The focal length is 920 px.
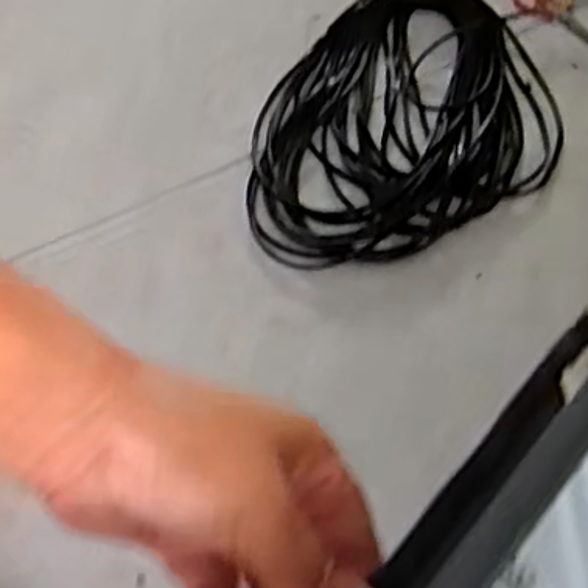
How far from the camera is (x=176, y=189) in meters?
1.387

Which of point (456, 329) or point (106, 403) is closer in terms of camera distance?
point (106, 403)

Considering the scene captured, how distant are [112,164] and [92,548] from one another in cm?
63.3

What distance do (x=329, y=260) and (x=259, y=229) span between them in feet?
0.372

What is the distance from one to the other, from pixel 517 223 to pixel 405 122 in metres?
0.246

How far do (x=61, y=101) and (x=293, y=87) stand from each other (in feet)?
1.253

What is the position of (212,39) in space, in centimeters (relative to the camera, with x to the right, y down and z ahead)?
(-13.6, -42.3, 152.0)

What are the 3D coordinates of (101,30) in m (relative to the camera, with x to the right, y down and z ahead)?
(-0.326, -0.448, 1.538)

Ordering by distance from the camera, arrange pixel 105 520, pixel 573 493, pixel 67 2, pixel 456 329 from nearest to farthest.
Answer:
pixel 573 493
pixel 105 520
pixel 456 329
pixel 67 2

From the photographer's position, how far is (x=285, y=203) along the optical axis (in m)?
1.341

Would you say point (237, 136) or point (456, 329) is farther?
point (237, 136)

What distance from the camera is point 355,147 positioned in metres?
1.437

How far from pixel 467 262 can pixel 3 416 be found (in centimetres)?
109.1

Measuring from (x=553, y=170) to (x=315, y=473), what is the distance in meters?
1.174

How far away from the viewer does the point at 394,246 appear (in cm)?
132.7

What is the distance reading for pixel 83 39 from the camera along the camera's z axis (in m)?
1.541

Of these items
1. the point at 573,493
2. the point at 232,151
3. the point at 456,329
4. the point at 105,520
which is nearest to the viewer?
the point at 573,493

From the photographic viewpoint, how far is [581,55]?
61.56 inches

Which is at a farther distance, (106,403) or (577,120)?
(577,120)

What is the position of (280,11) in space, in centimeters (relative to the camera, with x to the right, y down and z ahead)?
(-2.3, -48.1, 156.6)

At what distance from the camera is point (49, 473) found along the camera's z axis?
0.918 feet

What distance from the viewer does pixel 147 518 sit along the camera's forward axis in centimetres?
27.9

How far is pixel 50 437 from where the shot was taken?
273 millimetres
